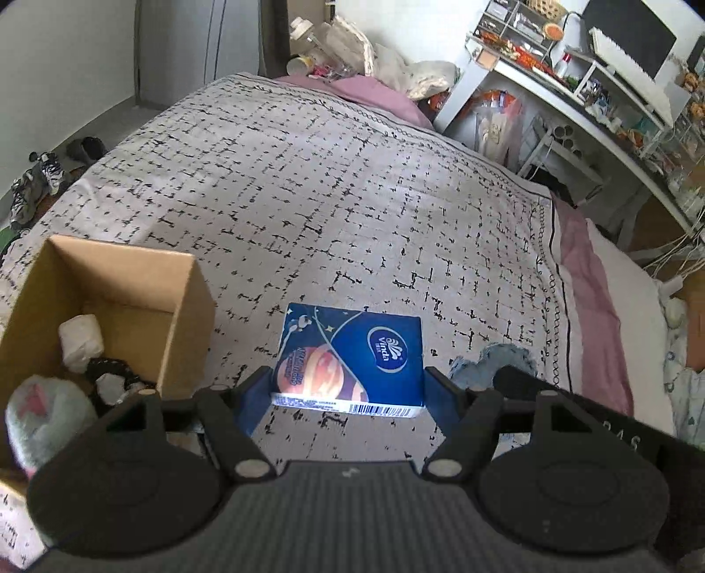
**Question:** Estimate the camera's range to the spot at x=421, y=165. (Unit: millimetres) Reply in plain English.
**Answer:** The spot at x=421, y=165 is at a depth of 517 millimetres.

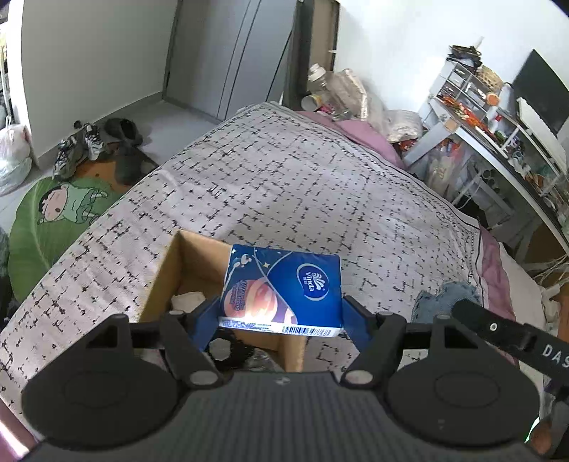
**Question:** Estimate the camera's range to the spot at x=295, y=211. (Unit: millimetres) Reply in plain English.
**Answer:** The spot at x=295, y=211 is at a depth of 469 millimetres.

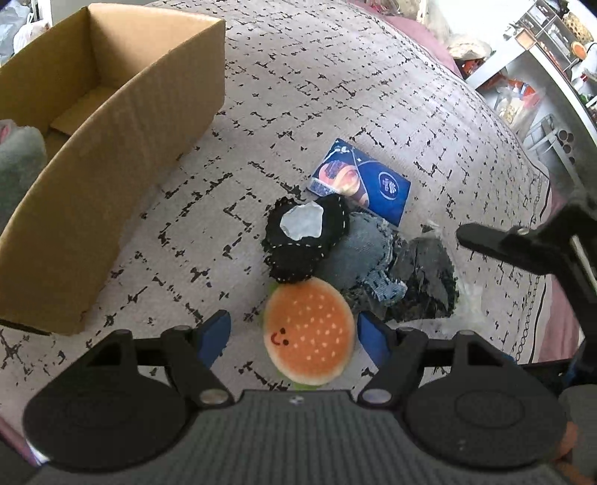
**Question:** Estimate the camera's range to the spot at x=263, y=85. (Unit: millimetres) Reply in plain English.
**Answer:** The spot at x=263, y=85 is at a depth of 242 millimetres.

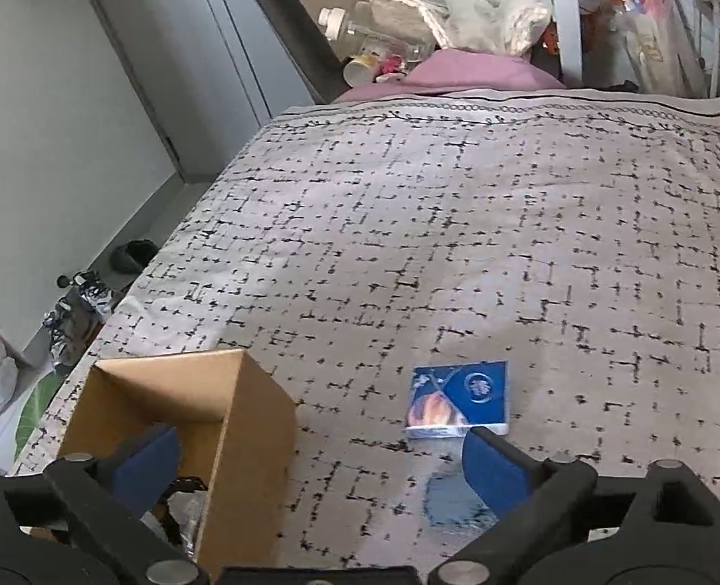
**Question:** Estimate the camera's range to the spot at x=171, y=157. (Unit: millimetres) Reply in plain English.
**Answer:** The spot at x=171, y=157 is at a depth of 1739 millimetres.

